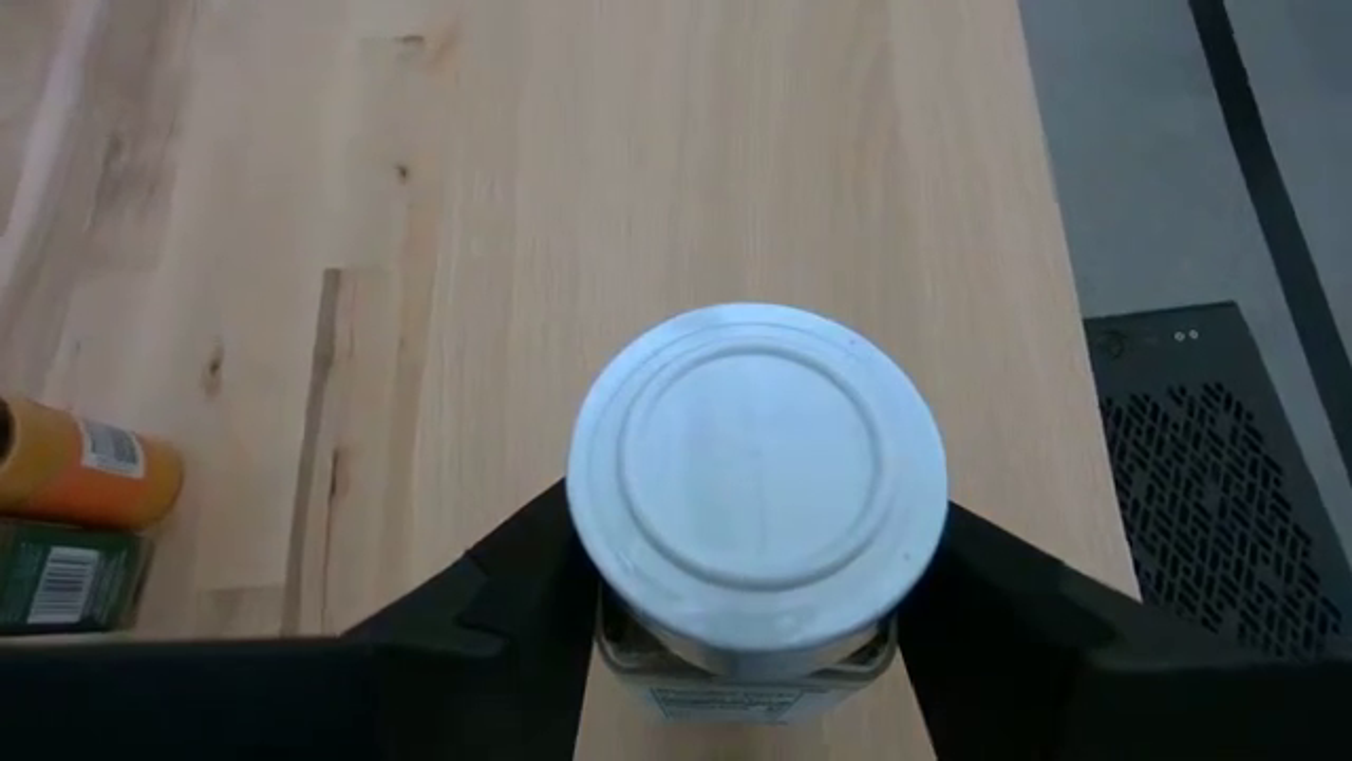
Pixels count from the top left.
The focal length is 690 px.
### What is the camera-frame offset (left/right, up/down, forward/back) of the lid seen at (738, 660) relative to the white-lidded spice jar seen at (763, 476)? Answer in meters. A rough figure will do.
0.00 m to the left, 0.02 m down, 0.00 m back

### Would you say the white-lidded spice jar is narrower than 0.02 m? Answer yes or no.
no

